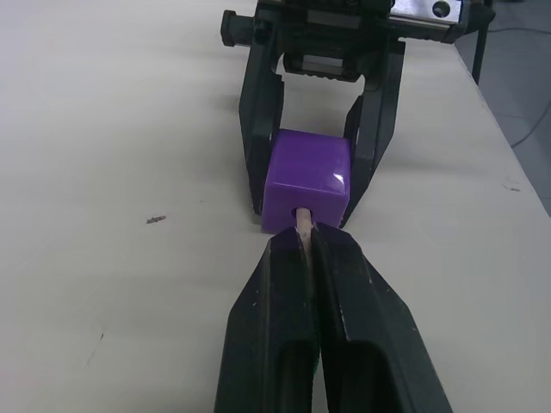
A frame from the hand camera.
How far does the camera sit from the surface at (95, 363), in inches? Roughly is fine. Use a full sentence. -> Relative to the camera, the surface at (95, 363) sits at a depth of 4 inches.
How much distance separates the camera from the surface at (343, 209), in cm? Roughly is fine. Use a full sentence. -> The depth of the surface at (343, 209) is 12 centimeters.
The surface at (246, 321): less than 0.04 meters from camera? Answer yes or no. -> No
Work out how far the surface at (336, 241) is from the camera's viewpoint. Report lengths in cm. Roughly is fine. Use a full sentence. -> In this image, the depth of the surface at (336, 241) is roughly 8 centimeters.
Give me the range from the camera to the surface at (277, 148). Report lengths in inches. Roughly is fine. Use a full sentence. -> The camera is separated from the surface at (277, 148) by 5 inches.
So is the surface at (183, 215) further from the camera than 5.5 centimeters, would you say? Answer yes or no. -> Yes
